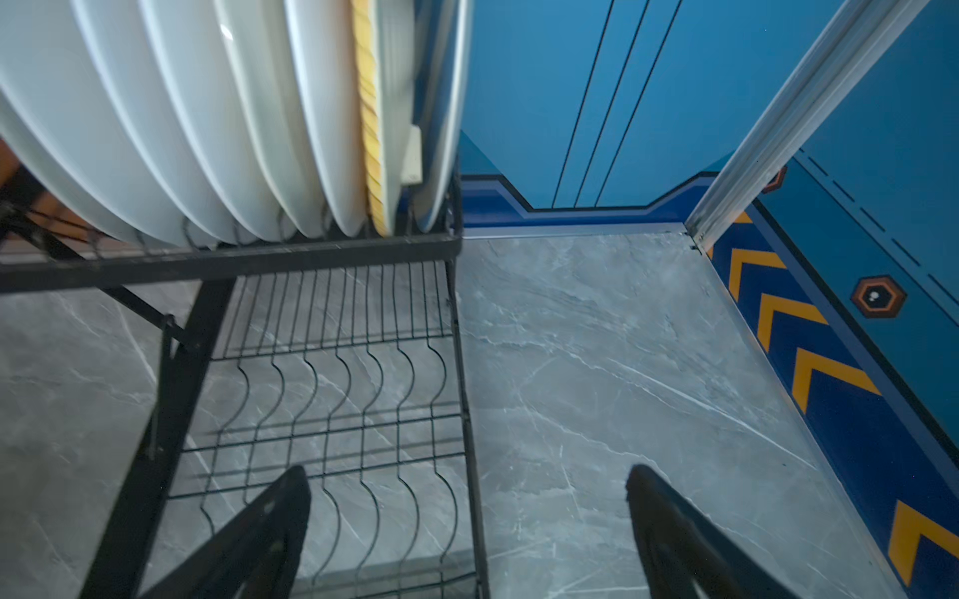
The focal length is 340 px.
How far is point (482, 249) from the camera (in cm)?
51.9
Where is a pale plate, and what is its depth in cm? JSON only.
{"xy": [321, 28], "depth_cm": 12.2}
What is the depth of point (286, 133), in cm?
14.5
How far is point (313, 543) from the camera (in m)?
0.31
